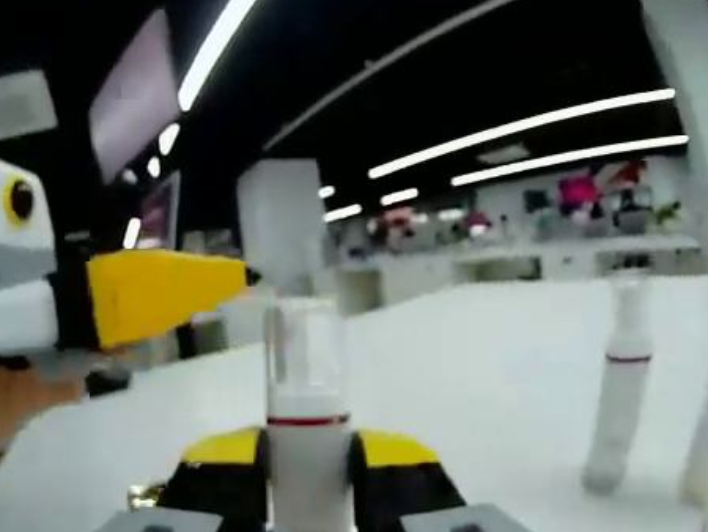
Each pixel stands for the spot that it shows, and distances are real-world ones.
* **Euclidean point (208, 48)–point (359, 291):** 259 cm
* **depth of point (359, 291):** 334 cm
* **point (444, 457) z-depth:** 21 cm
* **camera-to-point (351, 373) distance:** 42 cm
